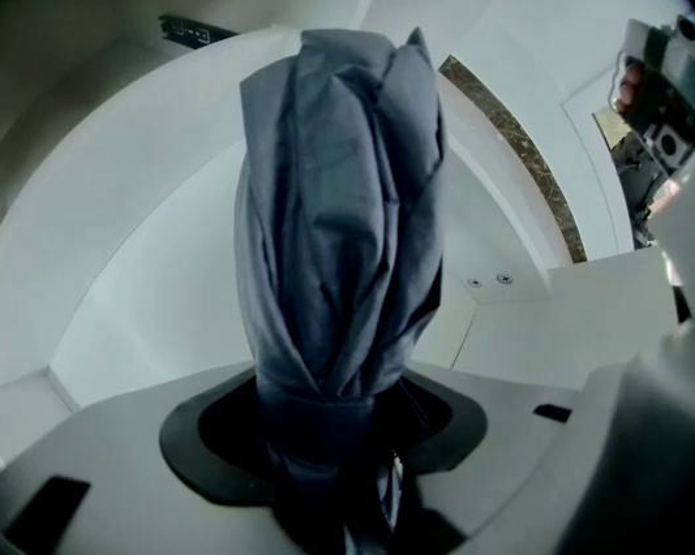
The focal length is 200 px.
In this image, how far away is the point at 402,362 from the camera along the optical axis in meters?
0.074

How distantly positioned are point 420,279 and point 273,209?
0.183ft

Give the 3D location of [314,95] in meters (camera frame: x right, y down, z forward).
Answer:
(-0.009, -0.059, 0.049)

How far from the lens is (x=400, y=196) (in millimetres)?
63

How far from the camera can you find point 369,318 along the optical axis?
0.066 m

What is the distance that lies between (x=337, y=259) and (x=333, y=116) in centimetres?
4.7

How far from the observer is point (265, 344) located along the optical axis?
0.222 feet

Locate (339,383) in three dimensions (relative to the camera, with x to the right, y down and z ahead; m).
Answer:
(-0.002, 0.040, 0.069)

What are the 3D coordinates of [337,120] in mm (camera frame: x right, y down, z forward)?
(-2, -49, 51)

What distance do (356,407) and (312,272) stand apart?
0.188ft

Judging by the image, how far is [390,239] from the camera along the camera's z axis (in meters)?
0.063

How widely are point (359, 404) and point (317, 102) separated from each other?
0.367 ft

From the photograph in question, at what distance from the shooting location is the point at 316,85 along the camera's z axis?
0.047 meters

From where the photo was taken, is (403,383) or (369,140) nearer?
(369,140)

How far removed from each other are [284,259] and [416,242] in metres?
0.045

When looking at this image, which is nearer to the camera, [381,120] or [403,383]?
[381,120]

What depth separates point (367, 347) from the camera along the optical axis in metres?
0.068

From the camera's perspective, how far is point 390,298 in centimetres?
7.0

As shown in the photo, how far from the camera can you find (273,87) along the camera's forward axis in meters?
0.047
